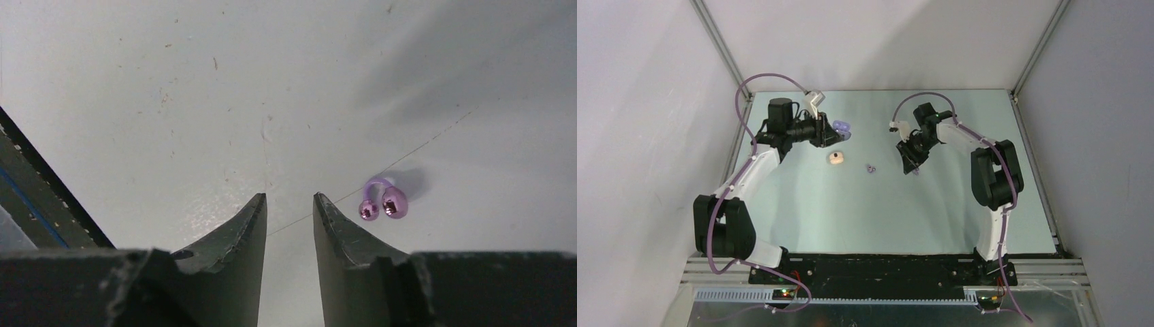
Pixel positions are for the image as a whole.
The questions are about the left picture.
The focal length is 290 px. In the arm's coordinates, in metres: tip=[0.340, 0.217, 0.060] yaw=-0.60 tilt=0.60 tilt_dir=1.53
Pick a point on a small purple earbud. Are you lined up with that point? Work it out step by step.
Small purple earbud: at (397, 203)
Going straight down, the gripper lands at: (315, 164)
Offset right in the picture ≈ 0.053 m
Offset up in the picture ≈ -0.014 m
Picture right, in the arm's axes = (cos(yaw), sin(yaw)) = (cos(-0.60), sin(-0.60)) = (0.825, -0.565)
Picture up, in the arm's axes = (-sin(yaw), cos(yaw)) = (0.565, 0.825)
Move = offset right * picture right + offset up * picture up = 0.053 * (0.825, -0.565) + (-0.014) * (0.565, 0.825) = (0.036, -0.041) m
New position = tip + move = (0.340, 0.217) + (0.036, -0.041) = (0.376, 0.176) m
Distance to move = sqrt(0.036^2 + (-0.041)^2) = 0.055 m
Lined up (within 0.02 m)? 0.055 >= 0.02, so no
